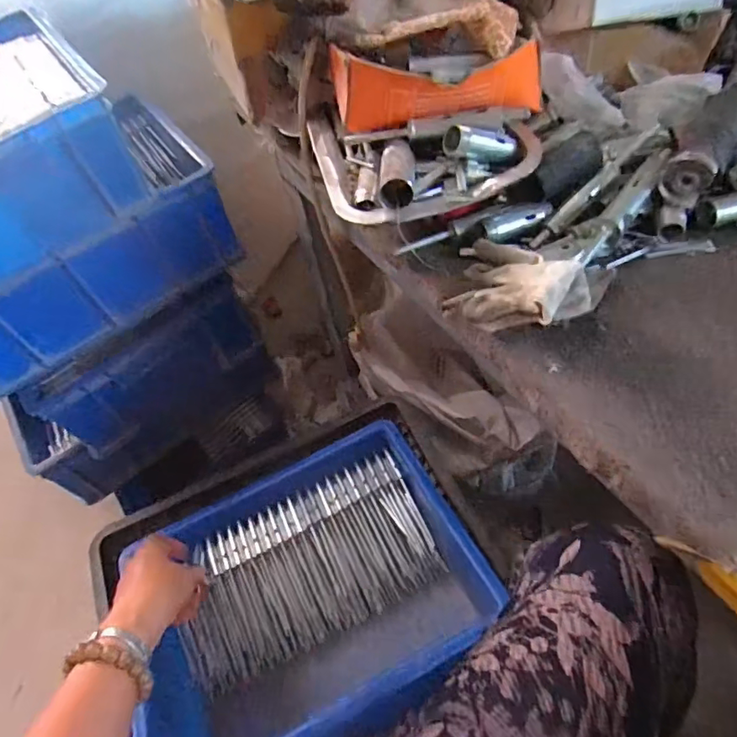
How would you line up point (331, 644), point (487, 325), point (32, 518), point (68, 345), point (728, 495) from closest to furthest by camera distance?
point (728, 495) < point (487, 325) < point (331, 644) < point (68, 345) < point (32, 518)

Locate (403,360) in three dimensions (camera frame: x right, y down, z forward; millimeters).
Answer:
(59, -13, 885)

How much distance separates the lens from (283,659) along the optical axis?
57.6cm

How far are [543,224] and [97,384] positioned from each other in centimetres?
55.6

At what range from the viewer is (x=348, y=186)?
47.6 centimetres

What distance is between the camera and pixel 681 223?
446 mm

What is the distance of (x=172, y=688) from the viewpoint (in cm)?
53.3

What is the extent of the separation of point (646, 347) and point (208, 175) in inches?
19.95

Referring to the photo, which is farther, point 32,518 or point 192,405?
point 32,518

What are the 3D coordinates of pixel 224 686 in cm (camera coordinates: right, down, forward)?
(-15.1, 33.3, 55.2)

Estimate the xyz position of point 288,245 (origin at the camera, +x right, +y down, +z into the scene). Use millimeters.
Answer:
(-185, -283, 1210)

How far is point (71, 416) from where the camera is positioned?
66.2 centimetres

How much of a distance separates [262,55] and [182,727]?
2.274ft

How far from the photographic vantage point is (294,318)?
4.179ft

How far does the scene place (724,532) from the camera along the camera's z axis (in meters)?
0.305

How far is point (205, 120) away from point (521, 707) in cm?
105.9

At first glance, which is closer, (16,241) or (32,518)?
(16,241)

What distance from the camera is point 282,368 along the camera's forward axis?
3.164 ft

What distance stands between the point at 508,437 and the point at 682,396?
39.5cm

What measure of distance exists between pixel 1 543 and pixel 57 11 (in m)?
0.931

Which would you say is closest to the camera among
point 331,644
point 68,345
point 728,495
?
point 728,495

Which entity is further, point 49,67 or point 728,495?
point 49,67

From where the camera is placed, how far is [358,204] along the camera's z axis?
0.461m
